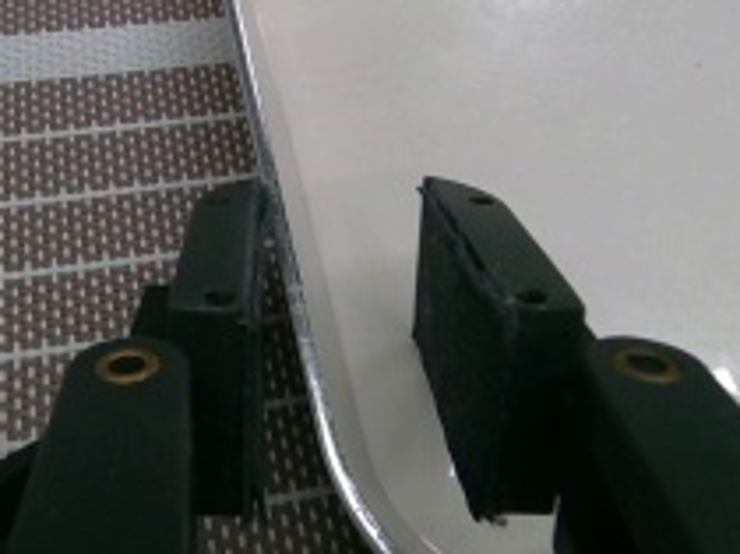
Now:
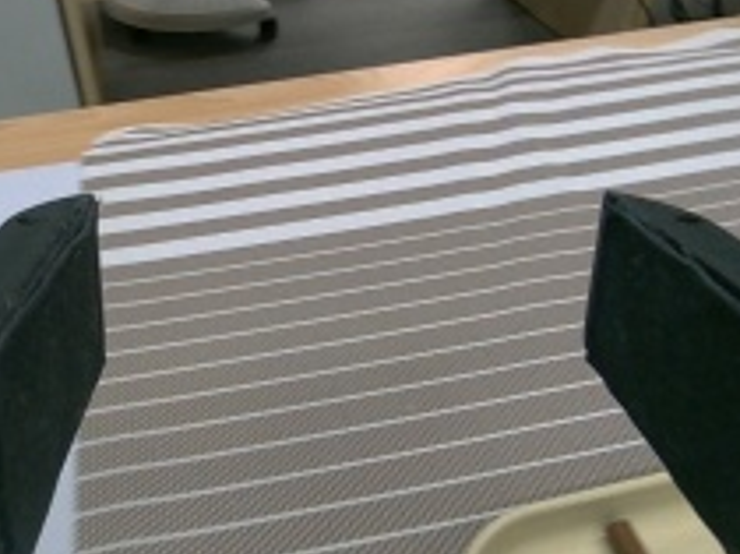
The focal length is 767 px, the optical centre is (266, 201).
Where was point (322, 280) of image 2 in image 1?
[24, 225]
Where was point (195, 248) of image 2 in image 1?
out of view
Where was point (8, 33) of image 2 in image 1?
out of view
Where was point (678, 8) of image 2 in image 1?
out of view
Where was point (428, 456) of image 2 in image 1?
out of view
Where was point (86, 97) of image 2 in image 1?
out of view
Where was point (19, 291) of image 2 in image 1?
on the gripper
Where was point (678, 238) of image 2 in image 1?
on the gripper
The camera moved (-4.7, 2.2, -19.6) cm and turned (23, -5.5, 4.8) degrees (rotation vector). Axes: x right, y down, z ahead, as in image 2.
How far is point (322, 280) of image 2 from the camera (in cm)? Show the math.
In image 1: (24, 225)
Lens distortion: small
Corrected for the turn = (24, 225) rotated by (-23, 5.5, -4.8) degrees = (100, 570)
Disparity in y = 570 − 280 = 290 px
Pixels from centre = 570 − 201 = 369 px
Depth = (focal length × move down − pixels from centre × move ahead) / disparity = (767 × 2.2 − 369 × (-19.6)) / 290 = (1687.4 − (-7232.4)) / 290 = 8919.8 / 290 = 30.8 cm
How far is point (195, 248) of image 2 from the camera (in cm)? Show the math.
In image 1: out of view, so can't triangulate
Depth ≈ 32.8 cm
